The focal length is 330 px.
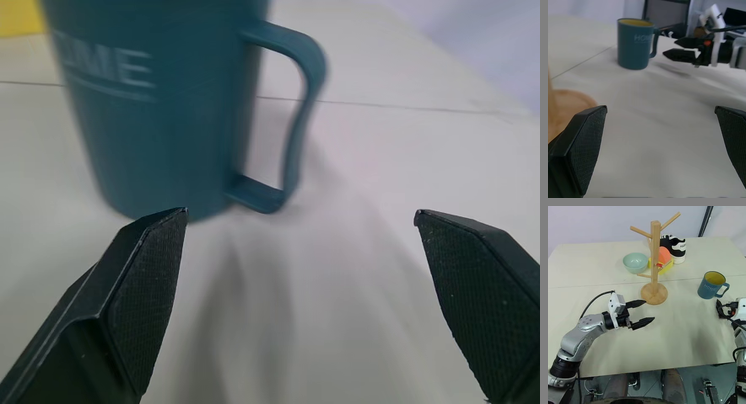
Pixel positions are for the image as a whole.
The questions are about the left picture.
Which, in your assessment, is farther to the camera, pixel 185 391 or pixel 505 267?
pixel 185 391

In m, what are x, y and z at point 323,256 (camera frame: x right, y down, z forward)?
(0.027, 0.025, 0.155)

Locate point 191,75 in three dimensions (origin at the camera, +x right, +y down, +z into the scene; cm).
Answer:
(-2.3, -4.0, 10.6)

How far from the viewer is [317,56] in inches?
4.63

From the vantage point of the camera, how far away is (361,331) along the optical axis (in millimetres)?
130

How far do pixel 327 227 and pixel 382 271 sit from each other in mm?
34

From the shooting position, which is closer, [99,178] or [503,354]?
[503,354]

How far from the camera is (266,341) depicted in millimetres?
122

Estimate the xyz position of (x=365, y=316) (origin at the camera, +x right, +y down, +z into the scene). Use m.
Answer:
(0.041, 0.047, 0.135)

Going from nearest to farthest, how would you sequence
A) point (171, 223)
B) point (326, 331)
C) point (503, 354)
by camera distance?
point (503, 354) < point (171, 223) < point (326, 331)

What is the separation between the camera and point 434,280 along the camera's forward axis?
0.091m

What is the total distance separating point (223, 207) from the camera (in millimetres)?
163

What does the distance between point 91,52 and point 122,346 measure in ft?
0.274

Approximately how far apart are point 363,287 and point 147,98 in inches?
4.50

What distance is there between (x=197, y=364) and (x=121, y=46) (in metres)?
0.104

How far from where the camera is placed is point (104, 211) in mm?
155

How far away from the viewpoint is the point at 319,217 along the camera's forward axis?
174 millimetres

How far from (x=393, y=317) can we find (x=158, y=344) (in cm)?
9.9

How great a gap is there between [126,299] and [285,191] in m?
0.098

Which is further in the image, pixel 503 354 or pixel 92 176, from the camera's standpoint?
pixel 92 176

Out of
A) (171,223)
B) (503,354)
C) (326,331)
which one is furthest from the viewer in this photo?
(326,331)

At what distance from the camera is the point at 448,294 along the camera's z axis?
8.3 cm

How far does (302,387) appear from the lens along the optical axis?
0.112m
